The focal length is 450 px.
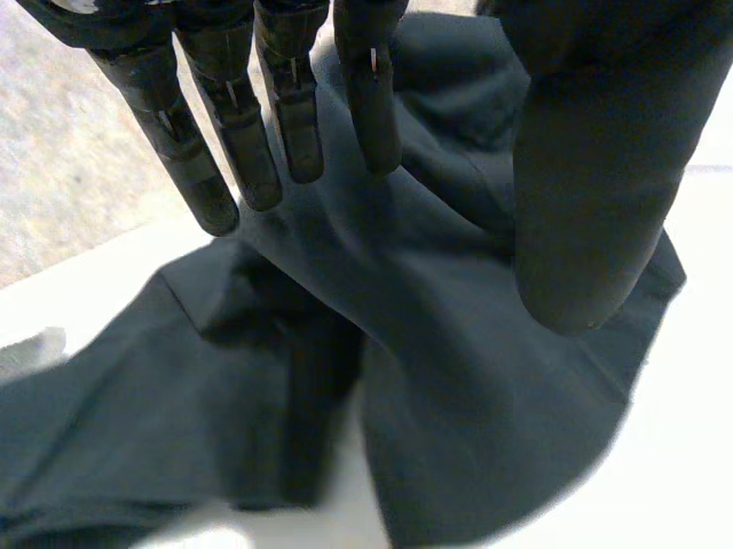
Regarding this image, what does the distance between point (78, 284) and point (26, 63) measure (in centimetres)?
29.6

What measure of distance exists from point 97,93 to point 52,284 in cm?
27.2

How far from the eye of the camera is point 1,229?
2.025ft

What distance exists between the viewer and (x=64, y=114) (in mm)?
611

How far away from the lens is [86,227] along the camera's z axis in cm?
66.4

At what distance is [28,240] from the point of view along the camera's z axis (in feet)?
2.085

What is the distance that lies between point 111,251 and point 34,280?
11.5 cm

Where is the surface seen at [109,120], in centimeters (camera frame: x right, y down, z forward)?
(-36.9, -22.6, 63.8)

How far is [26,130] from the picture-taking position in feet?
1.961

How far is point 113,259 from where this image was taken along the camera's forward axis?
1.973 ft

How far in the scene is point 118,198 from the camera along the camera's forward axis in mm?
674

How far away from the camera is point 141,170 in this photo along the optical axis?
26.67 inches

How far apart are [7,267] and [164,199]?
232 mm

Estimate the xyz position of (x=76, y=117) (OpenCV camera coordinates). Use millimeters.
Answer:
(-404, -224, 618)

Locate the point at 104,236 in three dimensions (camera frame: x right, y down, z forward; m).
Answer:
(-0.400, -0.064, 0.680)

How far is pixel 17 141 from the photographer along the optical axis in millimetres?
597
